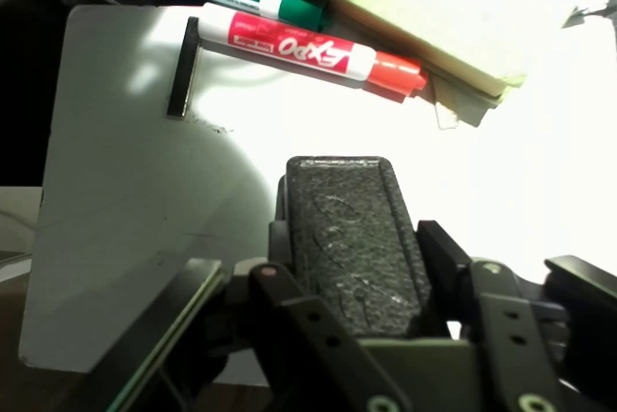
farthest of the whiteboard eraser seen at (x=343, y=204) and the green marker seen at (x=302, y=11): the green marker
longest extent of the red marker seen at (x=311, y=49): 12.0 centimeters
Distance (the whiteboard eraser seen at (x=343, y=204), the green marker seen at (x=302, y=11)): 10.8 centimeters
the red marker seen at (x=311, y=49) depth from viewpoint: 21.6 centimeters
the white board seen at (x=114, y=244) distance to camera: 22.8 centimeters
